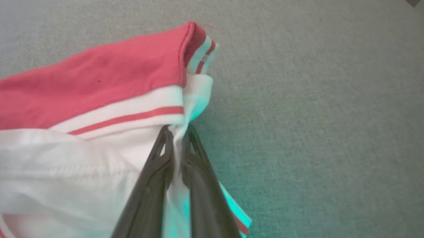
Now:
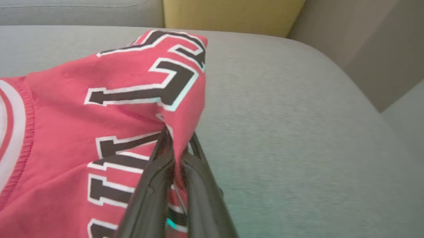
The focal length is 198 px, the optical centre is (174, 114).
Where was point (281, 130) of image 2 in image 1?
[290, 9]
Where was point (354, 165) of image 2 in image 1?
[370, 28]
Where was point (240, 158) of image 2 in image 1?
[251, 35]
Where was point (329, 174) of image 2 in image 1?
[344, 37]
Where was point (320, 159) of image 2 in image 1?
[334, 26]
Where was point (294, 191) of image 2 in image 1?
[309, 53]
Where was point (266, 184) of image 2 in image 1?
[280, 51]
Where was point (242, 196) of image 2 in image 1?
[257, 63]
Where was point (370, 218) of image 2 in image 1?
[390, 66]
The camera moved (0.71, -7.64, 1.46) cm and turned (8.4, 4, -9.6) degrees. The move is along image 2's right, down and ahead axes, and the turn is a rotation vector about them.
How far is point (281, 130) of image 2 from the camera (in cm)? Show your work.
In image 1: (290, 9)
Lens distortion: small
With the camera's turn undone = (290, 9) rotated by (-8.4, -4, 9.6) degrees = (278, 64)
Parallax in y = 64 - 130 = -66 px
Pixels from centre = 64 - 114 = -50 px
Depth = (focal length * move down - pixels from centre * move ahead) / parallax = (198 * (-7.64) - (-50) * 1.46) / (-66) = (-1512.72 - (-73)) / (-66) = -1439.72 / (-66) = 21.8 cm
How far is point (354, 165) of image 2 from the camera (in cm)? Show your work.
In image 1: (370, 28)
Lens distortion: too large to triangulate
Estimated depth: about 19.5 cm
